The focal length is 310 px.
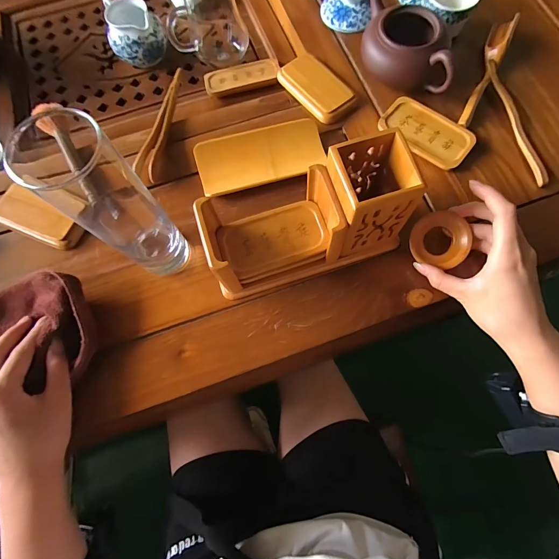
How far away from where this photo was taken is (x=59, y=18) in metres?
0.566

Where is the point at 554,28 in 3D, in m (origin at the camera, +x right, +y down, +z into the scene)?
(0.374, -0.337, 0.421)

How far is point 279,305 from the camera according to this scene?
0.328 m

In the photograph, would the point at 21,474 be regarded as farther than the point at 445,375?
No

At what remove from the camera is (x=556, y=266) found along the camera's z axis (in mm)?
486

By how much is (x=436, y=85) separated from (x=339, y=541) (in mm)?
552

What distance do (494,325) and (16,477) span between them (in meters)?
0.429

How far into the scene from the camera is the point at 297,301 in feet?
1.080

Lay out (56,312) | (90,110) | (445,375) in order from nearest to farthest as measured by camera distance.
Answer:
(56,312) < (90,110) < (445,375)

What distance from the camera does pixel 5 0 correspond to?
1.890 feet

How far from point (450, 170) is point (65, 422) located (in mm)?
480

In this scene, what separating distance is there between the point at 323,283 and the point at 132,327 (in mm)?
203

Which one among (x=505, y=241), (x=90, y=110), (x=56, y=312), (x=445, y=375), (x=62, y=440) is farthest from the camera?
(x=445, y=375)

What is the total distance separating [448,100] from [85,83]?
52.4 centimetres

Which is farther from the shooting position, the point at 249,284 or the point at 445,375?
the point at 445,375

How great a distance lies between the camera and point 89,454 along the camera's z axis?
1061 millimetres

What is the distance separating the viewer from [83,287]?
33.8 cm

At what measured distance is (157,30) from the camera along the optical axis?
1.580ft

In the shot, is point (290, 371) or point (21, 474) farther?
point (290, 371)

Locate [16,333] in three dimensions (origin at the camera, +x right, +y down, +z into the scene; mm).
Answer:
(-250, 53, 315)

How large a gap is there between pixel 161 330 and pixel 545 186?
45.6 cm

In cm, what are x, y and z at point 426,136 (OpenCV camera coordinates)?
(17.7, -16.9, 37.4)

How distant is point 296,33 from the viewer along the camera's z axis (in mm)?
459
